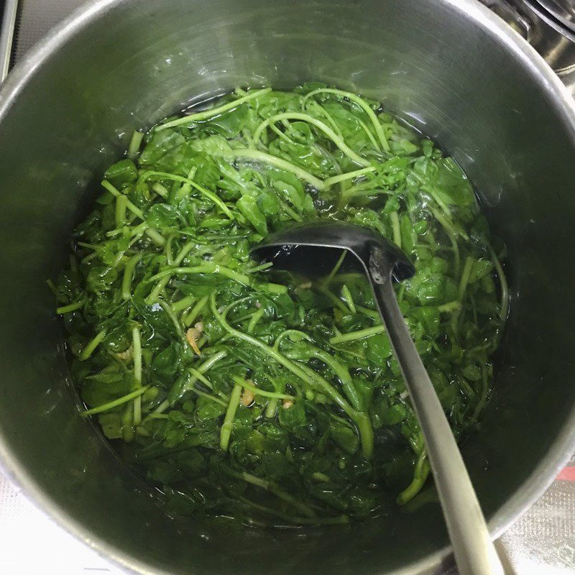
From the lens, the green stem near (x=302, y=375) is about 35.6 cm away.
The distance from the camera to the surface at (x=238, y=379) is 35.8 cm.
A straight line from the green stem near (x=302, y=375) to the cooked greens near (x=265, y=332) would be 3.0 cm long.
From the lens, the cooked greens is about 36.1 cm away.
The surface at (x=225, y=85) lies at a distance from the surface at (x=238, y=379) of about 17.6 cm.
